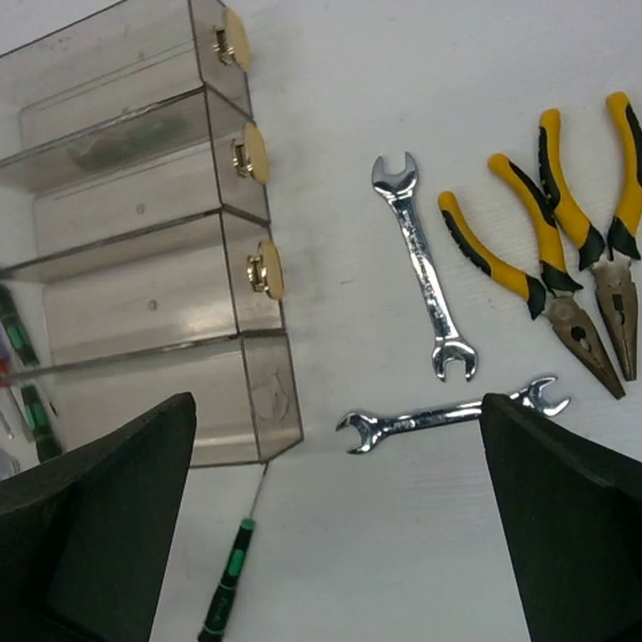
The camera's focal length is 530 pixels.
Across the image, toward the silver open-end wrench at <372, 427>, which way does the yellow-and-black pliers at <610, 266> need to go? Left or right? Left
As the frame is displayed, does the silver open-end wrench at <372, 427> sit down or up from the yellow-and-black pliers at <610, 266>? Down
